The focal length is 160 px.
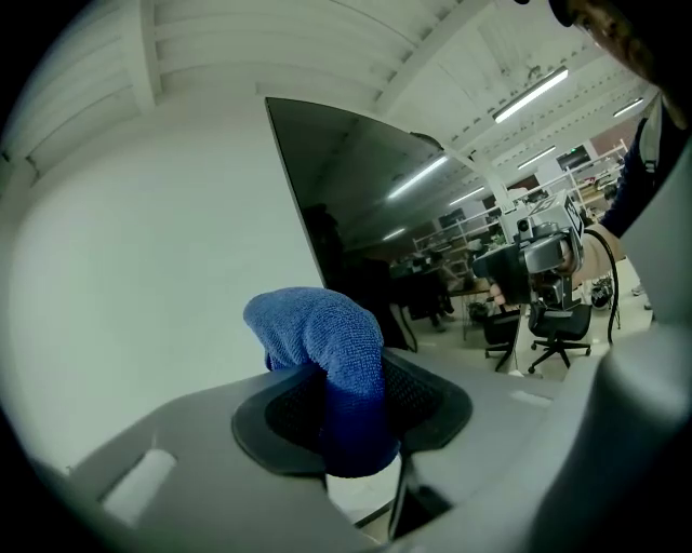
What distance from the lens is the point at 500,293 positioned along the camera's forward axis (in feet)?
0.640

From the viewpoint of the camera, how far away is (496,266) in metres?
0.184

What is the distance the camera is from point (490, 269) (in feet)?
0.606
